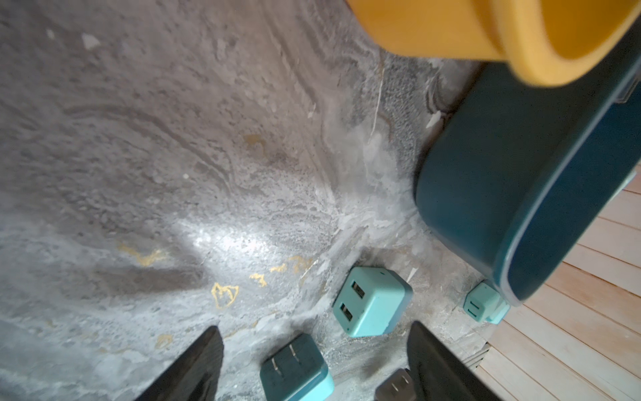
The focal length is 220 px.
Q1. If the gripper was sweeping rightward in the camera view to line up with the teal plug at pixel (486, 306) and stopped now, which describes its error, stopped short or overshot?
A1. stopped short

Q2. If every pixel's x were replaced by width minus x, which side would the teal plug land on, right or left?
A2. left

